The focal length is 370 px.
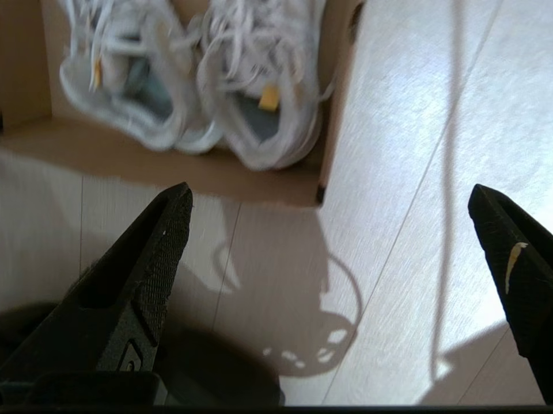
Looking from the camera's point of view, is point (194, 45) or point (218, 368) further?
point (218, 368)

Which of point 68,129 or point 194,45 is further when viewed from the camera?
point 68,129

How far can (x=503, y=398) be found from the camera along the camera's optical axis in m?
0.535

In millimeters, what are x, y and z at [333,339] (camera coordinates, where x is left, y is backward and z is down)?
(-84, -544, 197)

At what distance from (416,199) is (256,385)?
35.0 cm

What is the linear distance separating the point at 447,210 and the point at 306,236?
179 mm

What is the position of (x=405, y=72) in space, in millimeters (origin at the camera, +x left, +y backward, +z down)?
(-137, -386, -143)

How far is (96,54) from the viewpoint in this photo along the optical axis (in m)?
0.314

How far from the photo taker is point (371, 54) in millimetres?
383

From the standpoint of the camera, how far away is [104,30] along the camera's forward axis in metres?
0.302

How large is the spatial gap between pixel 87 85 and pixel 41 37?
0.499ft

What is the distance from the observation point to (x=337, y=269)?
497 mm

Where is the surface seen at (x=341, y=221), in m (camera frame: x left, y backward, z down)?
(-0.083, -0.468, 0.018)

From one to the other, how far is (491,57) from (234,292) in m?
0.432

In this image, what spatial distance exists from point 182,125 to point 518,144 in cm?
36.0

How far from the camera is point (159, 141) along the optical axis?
1.124ft

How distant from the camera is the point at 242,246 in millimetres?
512

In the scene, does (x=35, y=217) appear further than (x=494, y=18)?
Yes

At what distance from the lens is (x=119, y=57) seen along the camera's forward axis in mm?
312

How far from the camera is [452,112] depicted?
396 mm

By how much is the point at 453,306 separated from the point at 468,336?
6.0 cm
